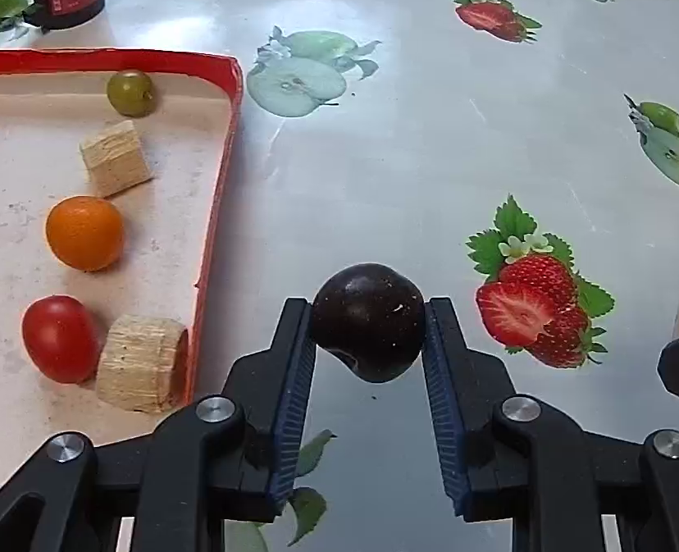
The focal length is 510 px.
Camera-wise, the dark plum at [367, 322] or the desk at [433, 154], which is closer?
The dark plum, it seems.
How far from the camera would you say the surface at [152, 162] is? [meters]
Around 0.243 m.
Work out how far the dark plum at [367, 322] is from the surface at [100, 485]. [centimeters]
~6.7 cm
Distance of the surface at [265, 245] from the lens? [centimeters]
I'd estimate 22.9 cm.
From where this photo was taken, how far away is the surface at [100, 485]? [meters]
I'd estimate 0.073 m.
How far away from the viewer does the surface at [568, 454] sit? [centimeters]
Depth: 7.1 cm.
